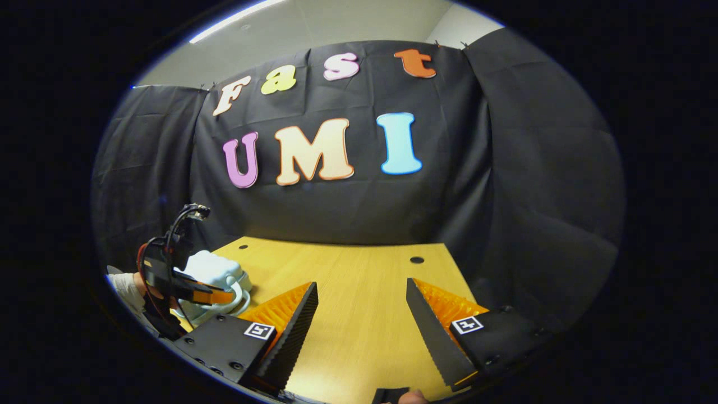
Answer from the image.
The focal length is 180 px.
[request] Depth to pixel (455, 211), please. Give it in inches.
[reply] 29.3 in
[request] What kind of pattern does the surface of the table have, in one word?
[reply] Woodgrain
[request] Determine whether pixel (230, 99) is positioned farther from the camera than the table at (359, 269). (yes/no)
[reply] yes
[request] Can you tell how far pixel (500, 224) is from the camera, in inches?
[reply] 24.9 in
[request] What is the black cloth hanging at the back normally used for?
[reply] It is normally used as a curtain or backdrop to block off what is behind it.
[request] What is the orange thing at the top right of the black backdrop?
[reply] It is a cut-out letter t.
